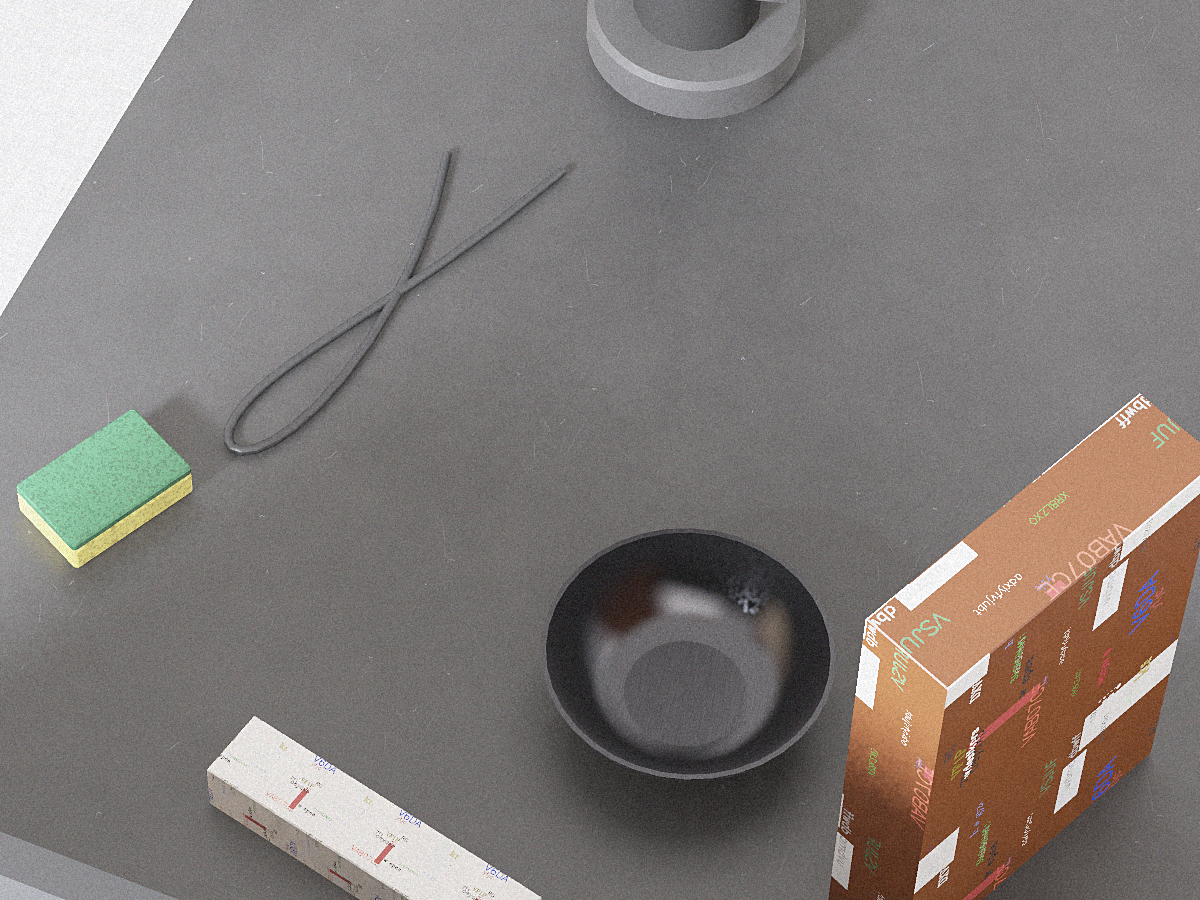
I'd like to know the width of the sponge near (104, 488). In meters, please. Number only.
0.06
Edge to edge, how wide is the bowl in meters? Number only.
0.16
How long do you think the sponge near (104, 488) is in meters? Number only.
0.09
